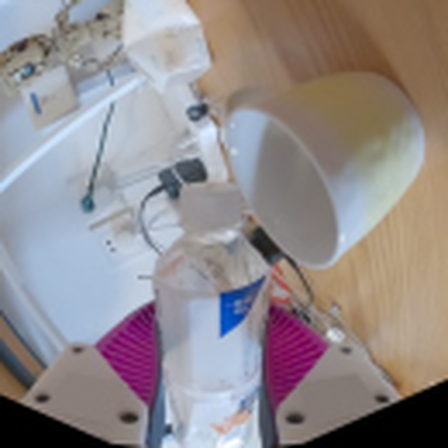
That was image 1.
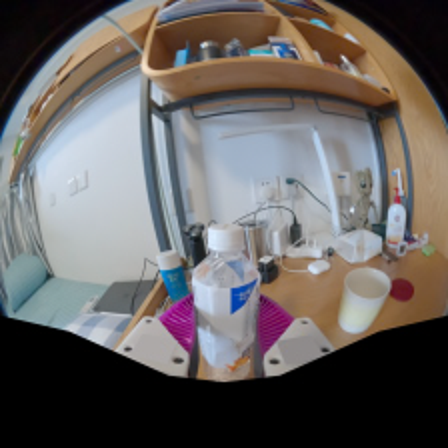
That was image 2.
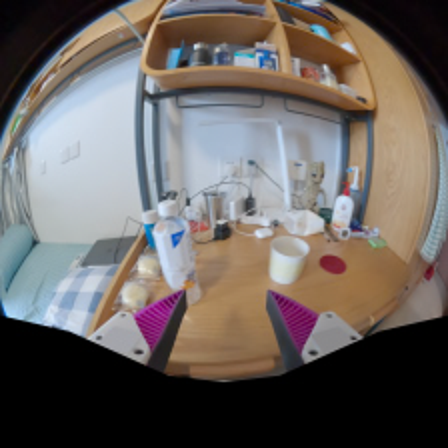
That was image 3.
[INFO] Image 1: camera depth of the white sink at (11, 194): 43.1 centimetres
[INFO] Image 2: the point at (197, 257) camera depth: 41.3 centimetres
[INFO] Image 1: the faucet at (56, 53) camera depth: 29.9 centimetres
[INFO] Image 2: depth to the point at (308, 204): 55.6 centimetres
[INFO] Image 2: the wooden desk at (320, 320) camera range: 23.2 centimetres
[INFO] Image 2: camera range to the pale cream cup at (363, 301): 15.8 centimetres
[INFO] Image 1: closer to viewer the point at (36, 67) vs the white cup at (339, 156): The white cup at (339, 156)
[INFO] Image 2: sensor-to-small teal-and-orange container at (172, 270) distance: 32.1 centimetres
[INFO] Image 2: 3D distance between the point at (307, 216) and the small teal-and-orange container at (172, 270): 47.3 centimetres
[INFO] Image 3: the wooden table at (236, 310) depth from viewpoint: 31.1 centimetres
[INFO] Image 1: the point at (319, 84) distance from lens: 12.8 centimetres
